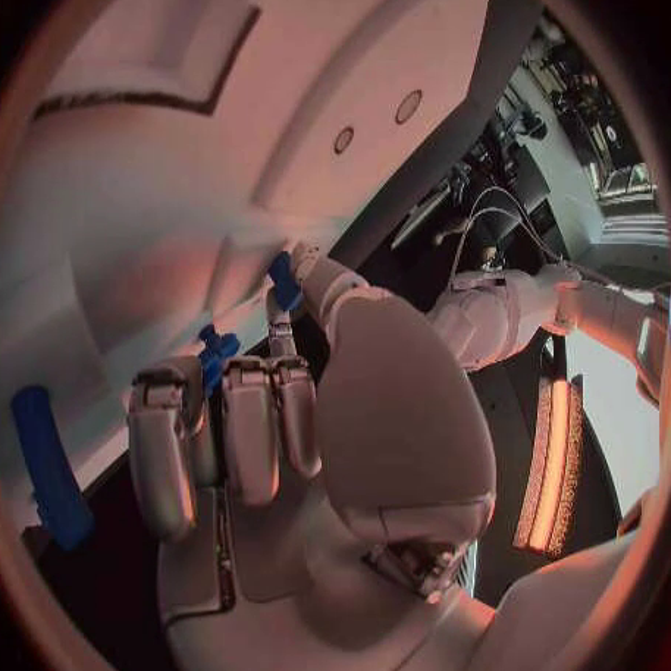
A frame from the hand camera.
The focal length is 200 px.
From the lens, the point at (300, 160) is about 7 centimeters away.
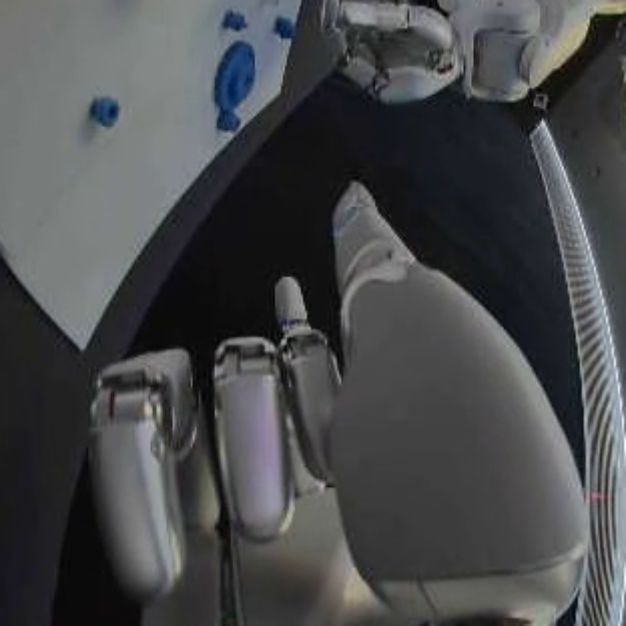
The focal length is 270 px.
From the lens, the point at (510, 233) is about 114 centimeters away.
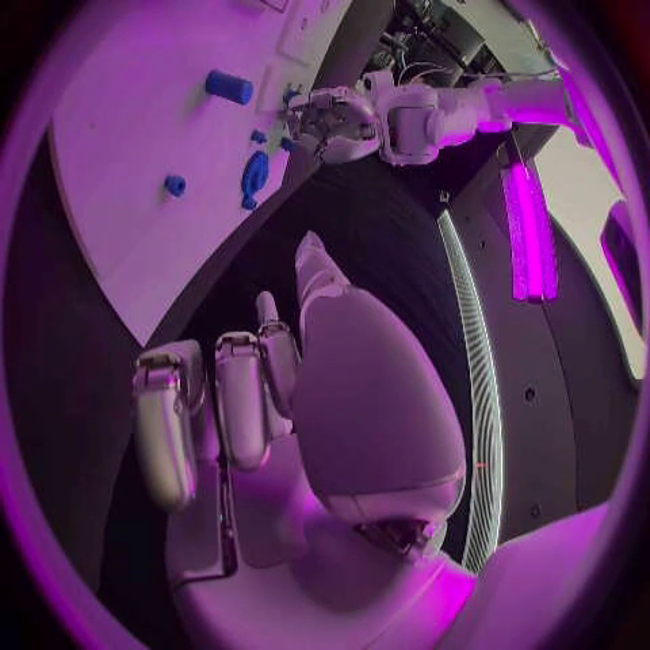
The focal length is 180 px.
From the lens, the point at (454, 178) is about 200 centimeters away.
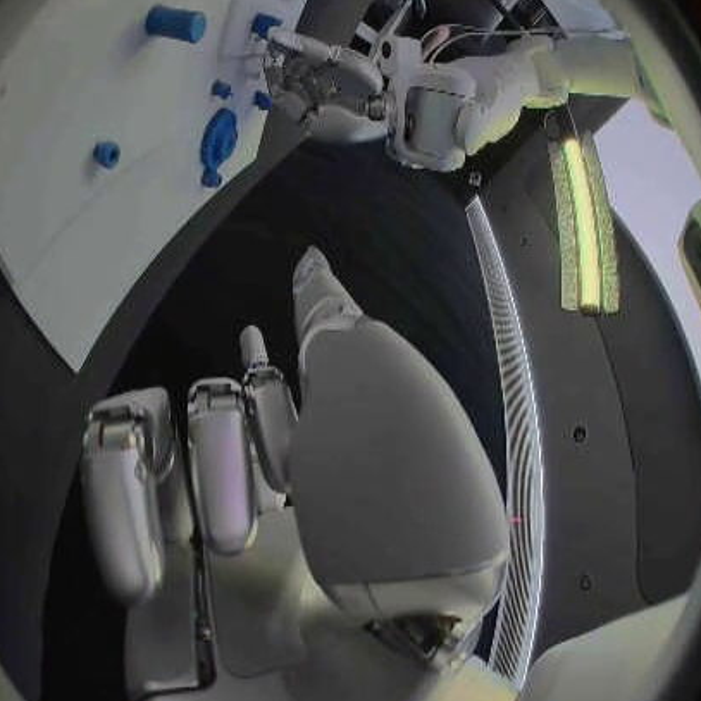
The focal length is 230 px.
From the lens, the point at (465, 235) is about 212 centimeters away.
